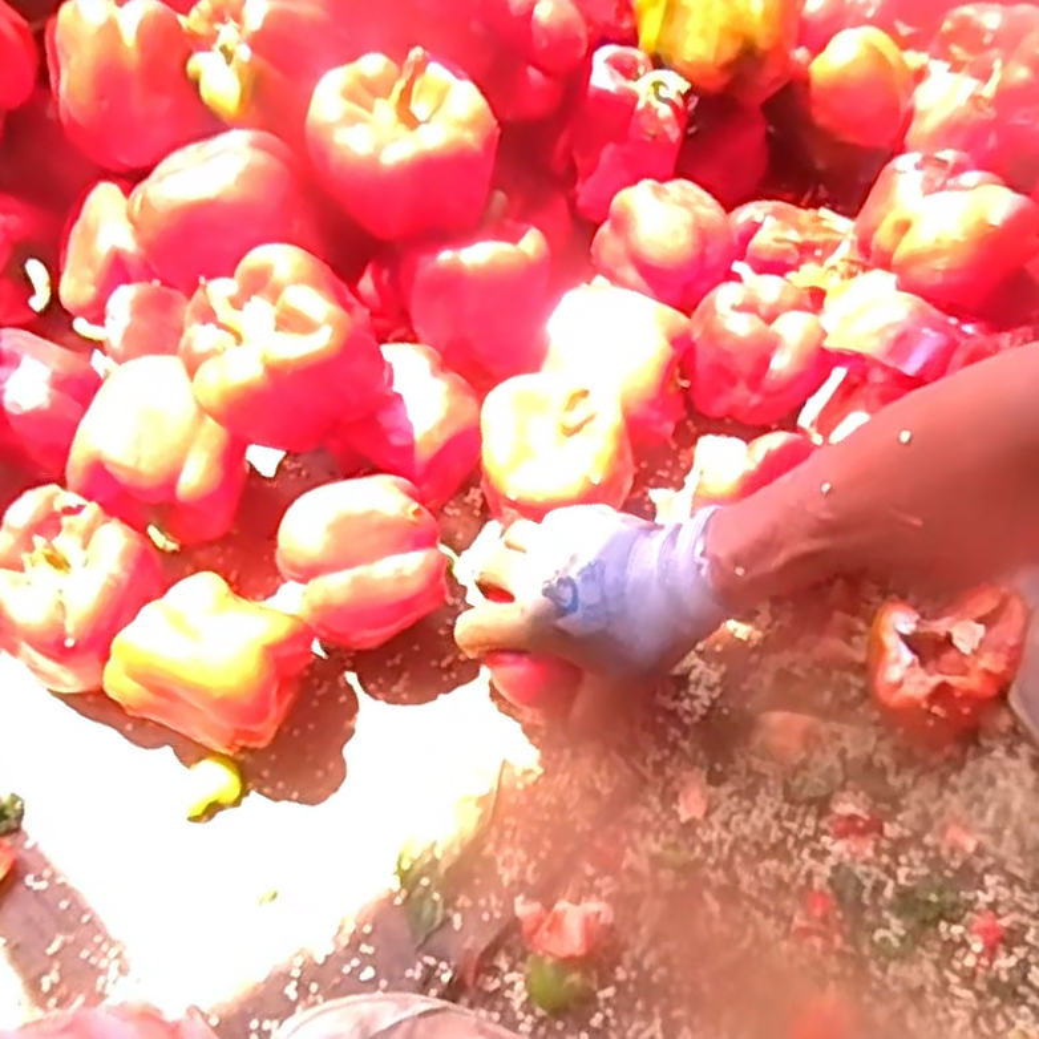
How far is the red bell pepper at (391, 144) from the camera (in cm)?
60.3
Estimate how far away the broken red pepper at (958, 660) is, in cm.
59.8
